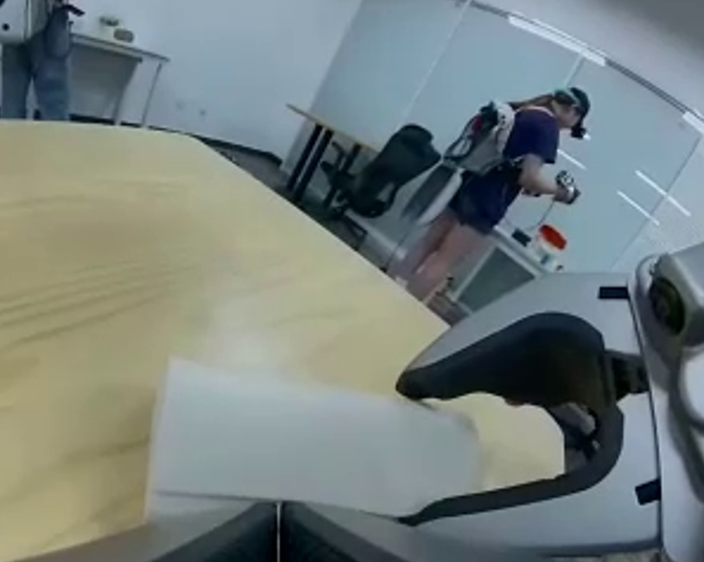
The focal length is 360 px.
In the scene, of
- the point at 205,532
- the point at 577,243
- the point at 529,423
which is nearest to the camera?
the point at 205,532

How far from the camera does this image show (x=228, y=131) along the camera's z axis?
3566mm

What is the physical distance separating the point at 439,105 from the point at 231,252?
12.257 feet

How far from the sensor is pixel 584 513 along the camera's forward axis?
9.0cm

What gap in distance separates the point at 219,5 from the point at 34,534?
12.628ft

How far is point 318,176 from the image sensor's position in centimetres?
362.0

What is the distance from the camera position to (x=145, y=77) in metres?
2.608

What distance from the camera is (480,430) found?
256 mm

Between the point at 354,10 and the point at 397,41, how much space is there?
0.696 metres

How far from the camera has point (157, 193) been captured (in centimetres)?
28.9

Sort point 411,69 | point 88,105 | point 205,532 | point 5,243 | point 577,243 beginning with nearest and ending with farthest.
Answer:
point 205,532, point 5,243, point 88,105, point 577,243, point 411,69

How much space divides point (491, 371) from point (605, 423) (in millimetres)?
61

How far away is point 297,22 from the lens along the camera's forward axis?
3372mm

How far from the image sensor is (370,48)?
3718 mm

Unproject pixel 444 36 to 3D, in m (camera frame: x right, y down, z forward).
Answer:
(0.995, -2.450, 3.381)

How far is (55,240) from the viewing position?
173 millimetres

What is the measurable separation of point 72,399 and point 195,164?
0.355m

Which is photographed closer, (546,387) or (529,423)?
(546,387)

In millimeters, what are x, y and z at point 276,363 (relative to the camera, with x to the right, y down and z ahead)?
(-42, 46, 193)

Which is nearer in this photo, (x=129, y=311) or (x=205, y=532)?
(x=205, y=532)

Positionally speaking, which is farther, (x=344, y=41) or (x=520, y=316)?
(x=344, y=41)

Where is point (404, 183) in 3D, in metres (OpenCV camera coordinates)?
(0.431, -0.789, 2.960)

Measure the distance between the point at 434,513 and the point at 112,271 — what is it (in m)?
0.205
